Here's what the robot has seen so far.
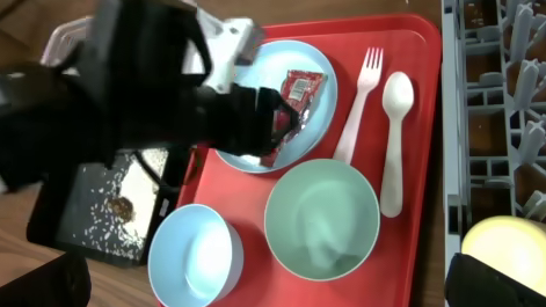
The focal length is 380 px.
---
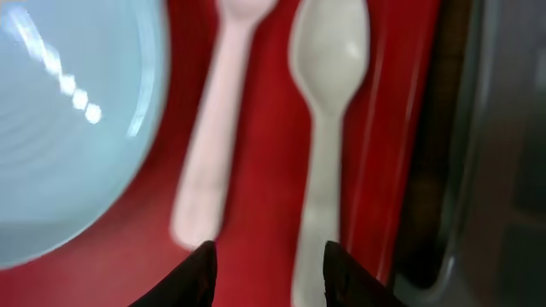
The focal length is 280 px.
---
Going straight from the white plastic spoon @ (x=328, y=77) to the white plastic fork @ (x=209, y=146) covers 6 cm.
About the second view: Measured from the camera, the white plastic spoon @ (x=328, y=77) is 12 cm away.
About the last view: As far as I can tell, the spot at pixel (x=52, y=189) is 13 cm from the camera.
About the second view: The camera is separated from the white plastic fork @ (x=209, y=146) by 13 cm.
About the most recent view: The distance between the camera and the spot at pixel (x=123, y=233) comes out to 14 cm.
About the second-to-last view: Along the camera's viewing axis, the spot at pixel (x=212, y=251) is 47 cm out.
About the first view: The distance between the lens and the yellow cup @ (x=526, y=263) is 24 cm.
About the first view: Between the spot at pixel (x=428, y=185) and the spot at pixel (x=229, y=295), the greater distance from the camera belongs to the spot at pixel (x=229, y=295).
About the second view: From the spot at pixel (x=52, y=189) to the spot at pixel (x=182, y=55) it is 9 cm.
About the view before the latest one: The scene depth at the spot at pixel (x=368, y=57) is 45 cm.
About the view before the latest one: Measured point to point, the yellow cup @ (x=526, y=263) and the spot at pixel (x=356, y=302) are 18 cm apart.
